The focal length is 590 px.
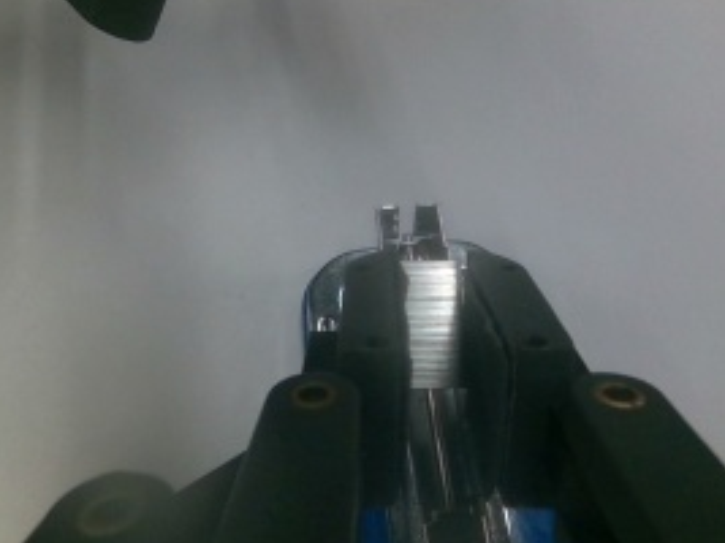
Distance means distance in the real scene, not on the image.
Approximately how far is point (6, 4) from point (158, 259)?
149mm

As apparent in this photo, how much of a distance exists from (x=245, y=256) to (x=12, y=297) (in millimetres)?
69

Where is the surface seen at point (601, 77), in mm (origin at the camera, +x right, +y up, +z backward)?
(86, 70, -207)

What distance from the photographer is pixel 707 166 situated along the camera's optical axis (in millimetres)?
186

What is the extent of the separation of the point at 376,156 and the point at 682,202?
0.10m

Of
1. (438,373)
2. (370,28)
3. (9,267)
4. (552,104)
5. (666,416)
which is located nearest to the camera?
(666,416)

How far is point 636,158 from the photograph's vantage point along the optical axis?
0.622 feet

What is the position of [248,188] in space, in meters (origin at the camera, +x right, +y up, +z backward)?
(-0.037, 0.027, -0.191)

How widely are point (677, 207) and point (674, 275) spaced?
25 millimetres

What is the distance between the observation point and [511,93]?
0.21m

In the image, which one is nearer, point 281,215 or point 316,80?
point 281,215

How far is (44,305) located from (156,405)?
0.160ft

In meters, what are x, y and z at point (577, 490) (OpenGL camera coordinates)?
(0.023, -0.024, -0.063)

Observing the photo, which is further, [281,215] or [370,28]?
[370,28]

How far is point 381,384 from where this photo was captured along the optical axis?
0.238ft

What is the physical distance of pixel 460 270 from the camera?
0.309 feet

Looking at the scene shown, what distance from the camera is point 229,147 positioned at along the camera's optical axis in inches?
7.86

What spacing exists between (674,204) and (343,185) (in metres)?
0.10

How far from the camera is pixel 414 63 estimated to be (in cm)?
21.5

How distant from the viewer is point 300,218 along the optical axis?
0.18 m

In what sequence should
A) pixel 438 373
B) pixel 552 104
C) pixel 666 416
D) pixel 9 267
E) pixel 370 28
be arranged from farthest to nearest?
pixel 370 28, pixel 552 104, pixel 9 267, pixel 438 373, pixel 666 416

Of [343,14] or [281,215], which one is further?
[343,14]

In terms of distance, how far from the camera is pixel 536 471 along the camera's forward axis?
0.241 feet
